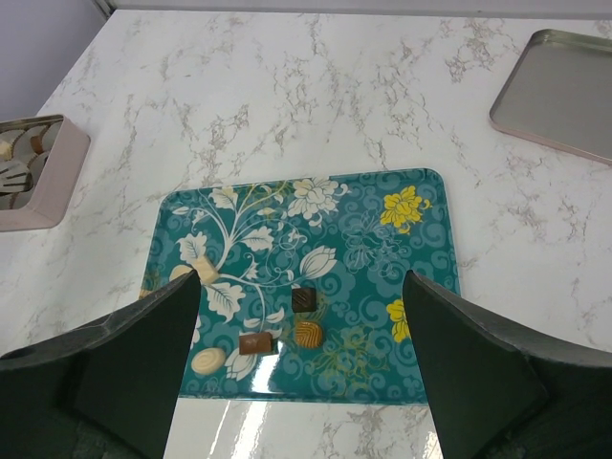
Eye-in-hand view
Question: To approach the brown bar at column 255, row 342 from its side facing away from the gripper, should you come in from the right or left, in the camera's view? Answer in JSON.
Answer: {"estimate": "left"}

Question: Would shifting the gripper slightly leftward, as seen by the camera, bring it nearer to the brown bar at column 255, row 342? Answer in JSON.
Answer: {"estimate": "yes"}

